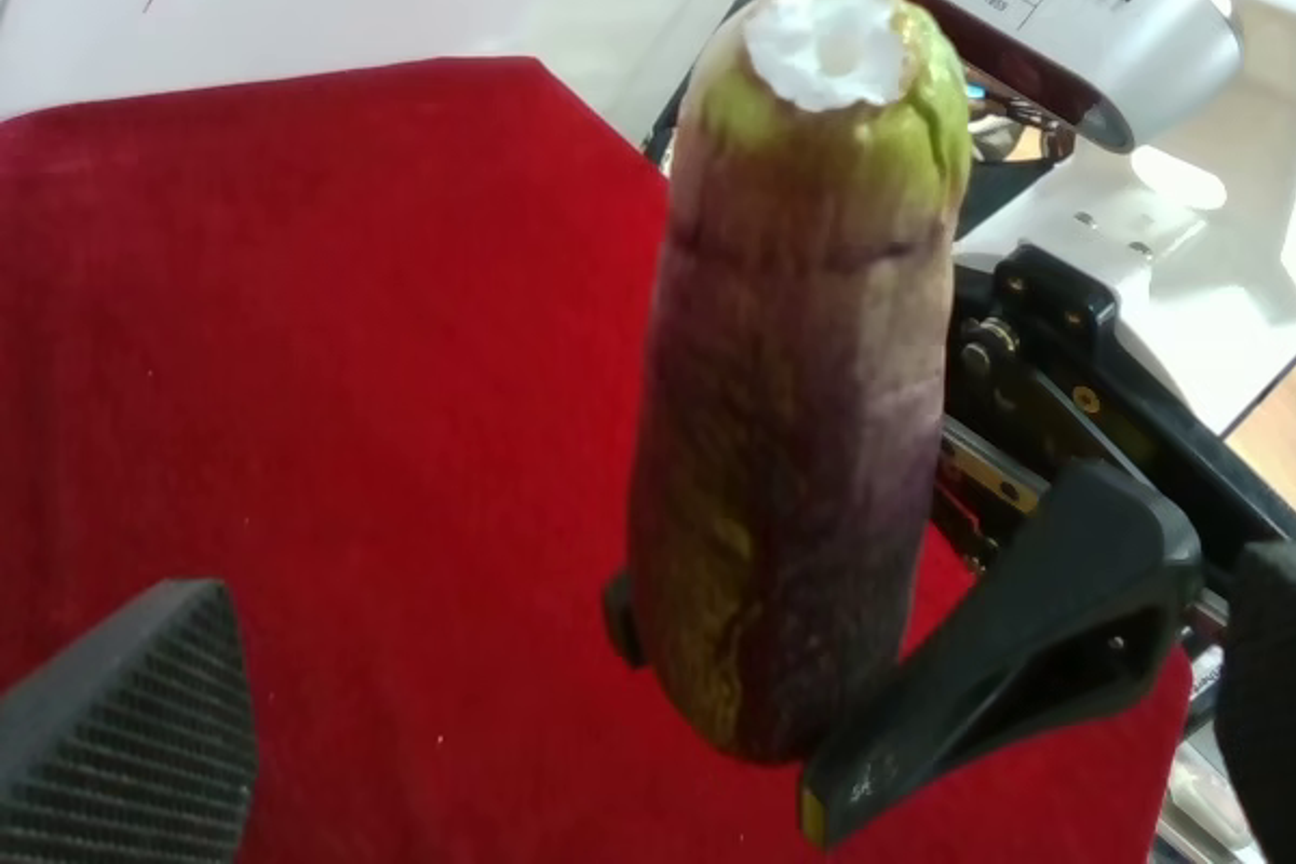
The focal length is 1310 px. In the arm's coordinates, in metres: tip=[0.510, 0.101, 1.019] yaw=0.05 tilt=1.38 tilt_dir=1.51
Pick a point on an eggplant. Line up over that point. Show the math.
Eggplant: pixel (793, 355)
Spot straight below the gripper: below the picture
Offset right in the picture ≈ 0.006 m
Offset up in the picture ≈ 0.043 m
Picture right, in the arm's axes = (cos(yaw), sin(yaw)) = (cos(0.05), sin(0.05)) = (0.999, 0.050)
Picture up, in the arm's axes = (-sin(yaw), cos(yaw)) = (-0.050, 0.999)
Move = offset right × picture right + offset up × picture up = 0.006 × (0.999, 0.050) + 0.043 × (-0.050, 0.999) = (0.004, 0.043) m
Target = tip + move = (0.510, 0.101) + (0.004, 0.043) = (0.514, 0.144) m
Distance to move = √(0.004² + 0.043²) = 0.043 m
Lined up before moving (within 0.02 m)? 0.043 ≥ 0.02, so no
